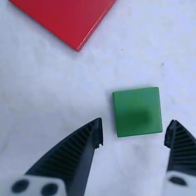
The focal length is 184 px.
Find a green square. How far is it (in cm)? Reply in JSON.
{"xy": [136, 111], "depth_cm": 13.9}
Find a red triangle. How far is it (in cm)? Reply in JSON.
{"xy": [64, 17], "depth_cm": 13.5}
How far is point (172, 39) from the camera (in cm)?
14.1
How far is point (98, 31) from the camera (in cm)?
14.1
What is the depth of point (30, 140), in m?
0.151
